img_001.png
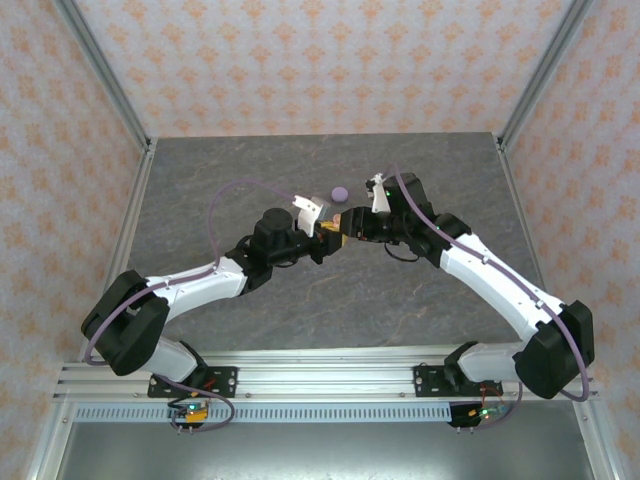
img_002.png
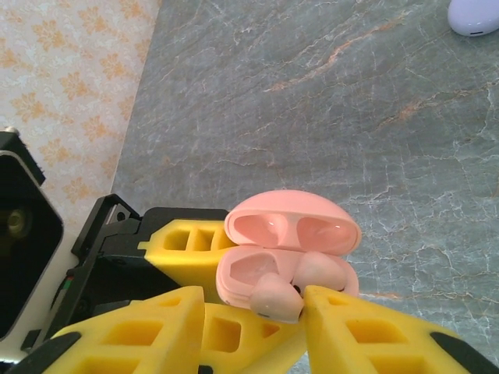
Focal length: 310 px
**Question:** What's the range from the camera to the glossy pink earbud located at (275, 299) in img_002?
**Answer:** ~91 millimeters

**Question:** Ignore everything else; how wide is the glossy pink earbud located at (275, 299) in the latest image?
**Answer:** ~16 millimeters

